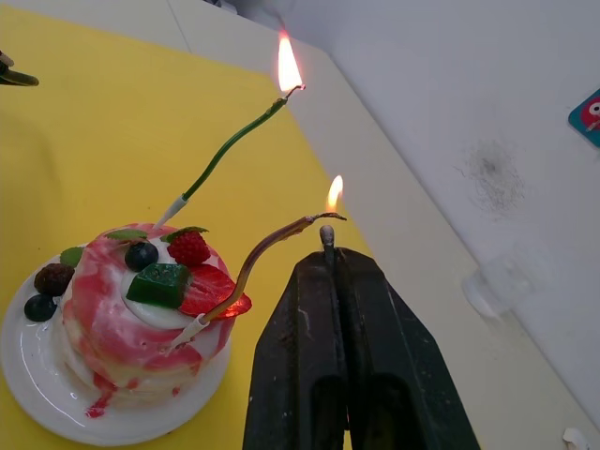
Question: Where along the depth axis is the point at (369, 270), counting from the camera (centimetres)?
Answer: 7.9 centimeters

Question: How far from the camera would you say the point at (321, 263) is (centimetres)?
Answer: 8.4 centimeters

Question: camera to the point at (323, 264) distance pls
Report lengths in centimetres.
Answer: 8.3 centimeters

Question: The point at (157, 277) vs the match located at (327, 235): is the first one farther from the camera? Return a boolean.
Answer: True

Question: From the camera, how far is the point at (452, 304) (centimetres)?
Answer: 48.5 centimeters

Question: Find the depth of the point at (445, 229). Report lengths in centimetres.
Answer: 62.1 centimeters

Question: What's the depth to the point at (167, 52) (centimetres)?
Answer: 46.0 centimeters

Question: Tell me the distance between the match located at (327, 235) and the point at (369, 270). Report lengths in centimetres.
Answer: 2.3 centimeters

